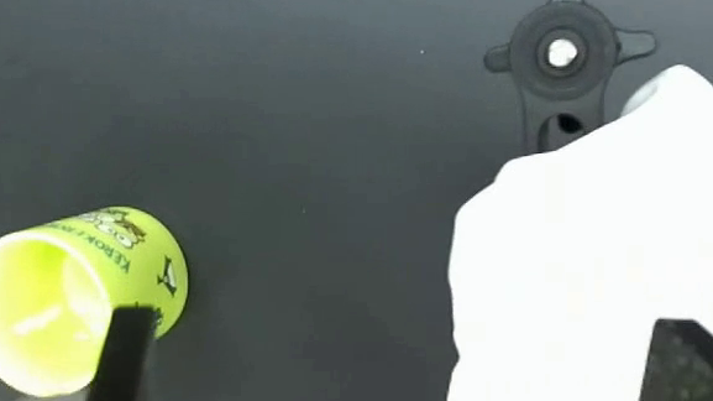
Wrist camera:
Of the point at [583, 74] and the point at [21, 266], the point at [583, 74] is higher.
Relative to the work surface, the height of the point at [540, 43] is 23.9 centimetres.
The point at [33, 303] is 7.5 centimetres above the work surface.
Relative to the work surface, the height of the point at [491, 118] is 0.0 centimetres.
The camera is 47.3 centimetres above the work surface.
